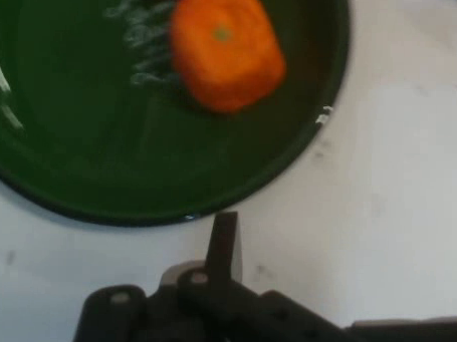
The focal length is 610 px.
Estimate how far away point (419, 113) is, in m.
0.35
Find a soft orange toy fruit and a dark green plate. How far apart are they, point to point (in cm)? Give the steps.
Soft orange toy fruit: pixel (229, 56), depth ≈ 30.3 cm
Dark green plate: pixel (65, 96), depth ≈ 34.6 cm
Gap across the image ≈ 9.7 cm
Depth gap = 34.6 - 30.3 = 4.3 cm
Straight-line distance = sqrt(gap across the image^2 + depth gap^2) = sqrt(9.7^2 + 4.3^2) = 10.6 cm
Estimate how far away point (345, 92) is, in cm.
35.0
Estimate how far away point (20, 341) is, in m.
0.32
